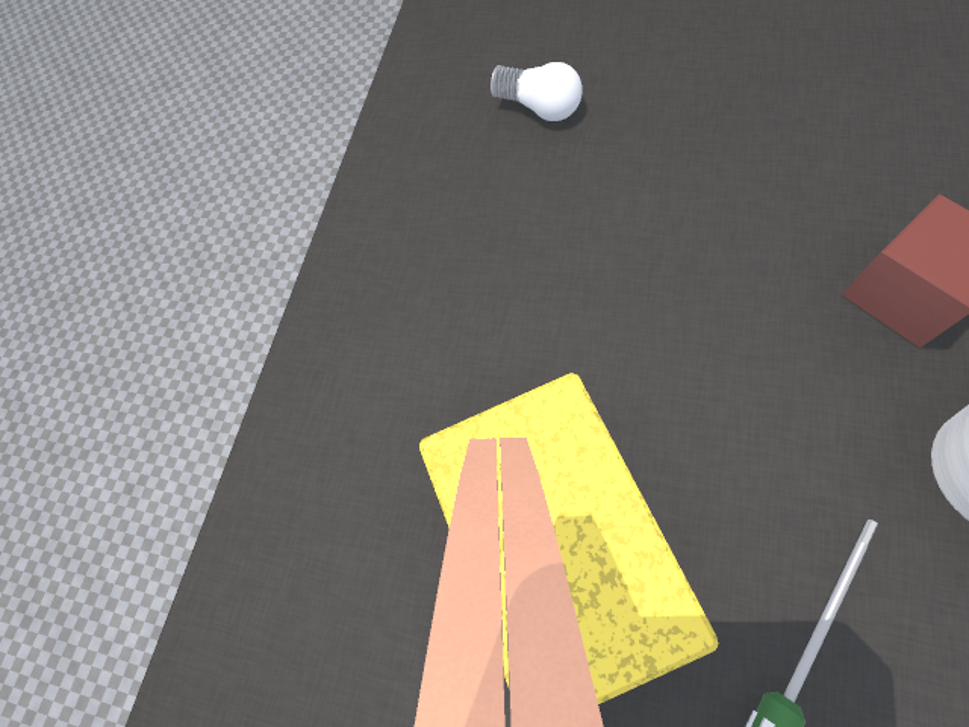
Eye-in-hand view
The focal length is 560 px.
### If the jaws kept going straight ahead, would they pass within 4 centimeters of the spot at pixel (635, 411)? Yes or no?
no

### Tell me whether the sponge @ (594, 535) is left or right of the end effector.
Right for the sponge @ (594, 535).

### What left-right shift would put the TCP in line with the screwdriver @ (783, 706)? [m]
Around 0.100 meters to the right.

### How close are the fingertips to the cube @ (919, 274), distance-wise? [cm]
About 19.6 centimeters straight-line.

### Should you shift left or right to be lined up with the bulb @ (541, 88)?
right

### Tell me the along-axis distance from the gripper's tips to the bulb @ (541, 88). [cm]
Still 23.1 centimeters.

